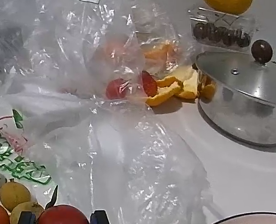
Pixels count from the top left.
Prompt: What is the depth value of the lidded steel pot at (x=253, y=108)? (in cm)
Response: I'd say 26.9cm.

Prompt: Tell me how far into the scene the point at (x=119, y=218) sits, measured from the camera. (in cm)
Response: 14.6cm, roughly.

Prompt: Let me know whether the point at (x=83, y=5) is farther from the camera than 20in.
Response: No

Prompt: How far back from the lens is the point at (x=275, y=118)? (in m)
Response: Its depth is about 0.265m.

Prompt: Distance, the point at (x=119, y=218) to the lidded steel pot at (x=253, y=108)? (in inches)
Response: Close to 7.7in.

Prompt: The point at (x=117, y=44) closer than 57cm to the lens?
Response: Yes

